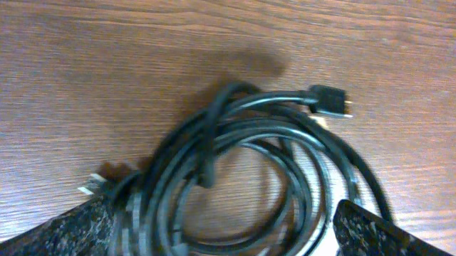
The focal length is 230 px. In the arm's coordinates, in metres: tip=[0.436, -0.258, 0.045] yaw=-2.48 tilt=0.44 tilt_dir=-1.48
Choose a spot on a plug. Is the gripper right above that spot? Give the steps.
Plug: at (331, 106)
Going straight down, the gripper lands at: (212, 185)
Error right in the image ≈ 0.062 m
Error up in the image ≈ 0.043 m
Image right, in the arm's axes = (cos(yaw), sin(yaw)) = (cos(-2.48), sin(-2.48)) = (-0.789, -0.614)
Image up, in the arm's axes = (-sin(yaw), cos(yaw)) = (0.614, -0.789)
Move = error right × image right + error up × image up = 0.062 × (-0.789, -0.614) + 0.043 × (0.614, -0.789) = (-0.023, -0.072) m
Target = tip + move = (0.436, -0.258) + (-0.023, -0.072) = (0.413, -0.330) m
Length of the move = √((-0.023)² + (-0.072)²) = 0.076 m
Lined up (within 0.02 m)? 0.076 ≥ 0.02, so no
